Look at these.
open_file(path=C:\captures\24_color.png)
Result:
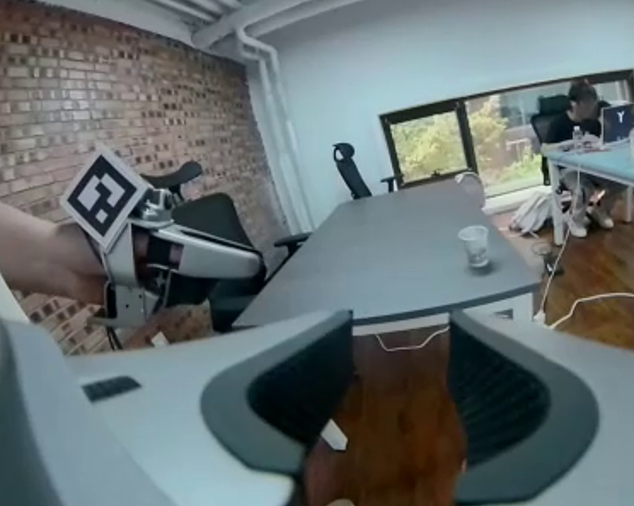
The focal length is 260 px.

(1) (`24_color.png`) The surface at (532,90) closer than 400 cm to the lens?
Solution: Yes.
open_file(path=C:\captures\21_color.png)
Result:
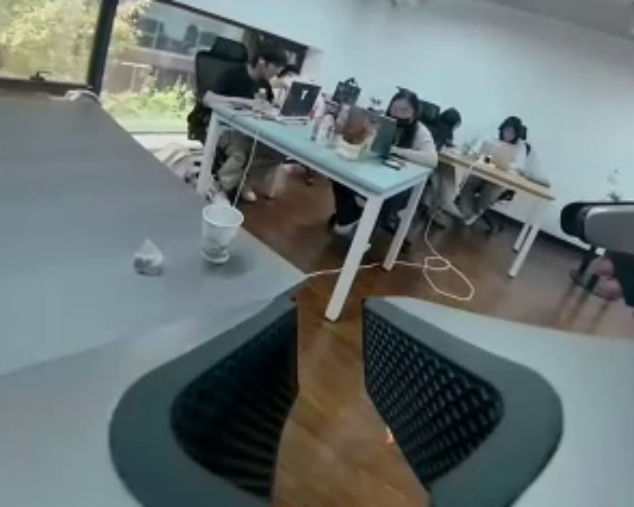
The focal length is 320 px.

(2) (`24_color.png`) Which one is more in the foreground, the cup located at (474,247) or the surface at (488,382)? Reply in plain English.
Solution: Of the cup located at (474,247) and the surface at (488,382), nearest the camera position is the surface at (488,382).
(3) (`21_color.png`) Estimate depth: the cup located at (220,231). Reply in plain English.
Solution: Measured from the camera, the cup located at (220,231) is 56.8 cm away.
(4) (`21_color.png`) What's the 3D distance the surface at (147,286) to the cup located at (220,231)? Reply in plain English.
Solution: The straight-line distance between the surface at (147,286) and the cup located at (220,231) is 14.9 cm.
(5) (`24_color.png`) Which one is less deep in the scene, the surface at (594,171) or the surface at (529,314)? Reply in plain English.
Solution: Of the two, the surface at (594,171) and the surface at (529,314), the one nearest the camera is the surface at (529,314).
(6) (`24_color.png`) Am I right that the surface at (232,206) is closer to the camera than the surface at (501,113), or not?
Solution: Yes.
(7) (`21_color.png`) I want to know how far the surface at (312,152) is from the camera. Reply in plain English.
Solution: From the lens, the surface at (312,152) is about 145.5 cm away.
